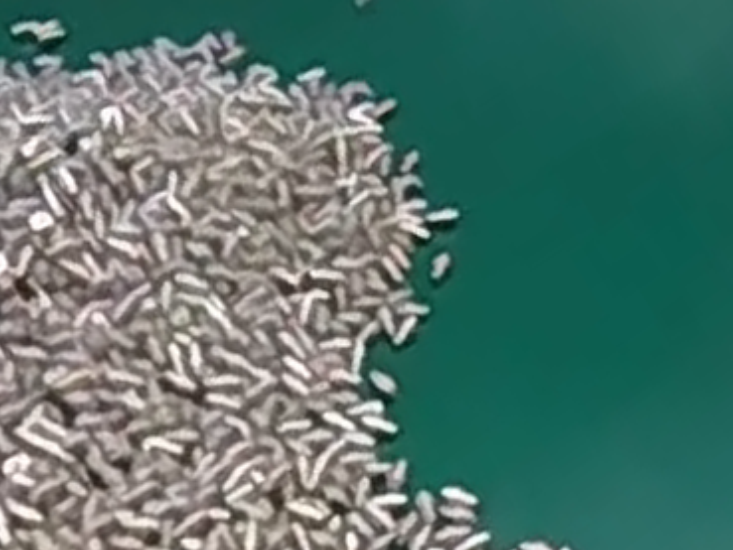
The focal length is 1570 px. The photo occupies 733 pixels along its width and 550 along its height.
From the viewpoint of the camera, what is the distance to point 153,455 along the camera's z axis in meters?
0.428

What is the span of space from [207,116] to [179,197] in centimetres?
5.4

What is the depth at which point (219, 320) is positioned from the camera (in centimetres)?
45.9

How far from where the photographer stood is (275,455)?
428 mm

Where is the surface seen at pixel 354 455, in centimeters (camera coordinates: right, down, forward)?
(-0.2, 4.8, 42.8)

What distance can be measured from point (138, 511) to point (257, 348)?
0.205 ft

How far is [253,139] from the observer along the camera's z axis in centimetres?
51.7

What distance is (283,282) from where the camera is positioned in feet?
1.545

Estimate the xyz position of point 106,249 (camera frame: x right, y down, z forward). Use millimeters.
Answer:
(-74, -8, 467)

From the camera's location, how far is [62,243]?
46.7 cm

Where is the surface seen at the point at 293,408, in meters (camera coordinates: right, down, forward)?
(-0.019, 0.036, 0.441)

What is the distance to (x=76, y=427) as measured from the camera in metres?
0.436

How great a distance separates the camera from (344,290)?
0.474m

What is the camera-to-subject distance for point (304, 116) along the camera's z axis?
0.542m

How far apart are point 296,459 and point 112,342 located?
0.212 ft
